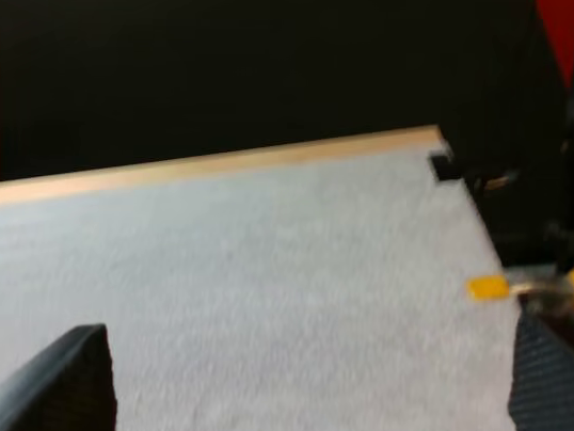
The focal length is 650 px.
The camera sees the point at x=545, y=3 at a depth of 125 cm.
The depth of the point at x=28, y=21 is 124 cm.
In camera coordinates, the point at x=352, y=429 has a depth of 51 cm.
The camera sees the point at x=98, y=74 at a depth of 126 cm.
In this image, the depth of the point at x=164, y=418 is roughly 55 cm.
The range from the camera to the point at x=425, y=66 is 123 cm.
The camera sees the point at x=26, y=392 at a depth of 8 cm.
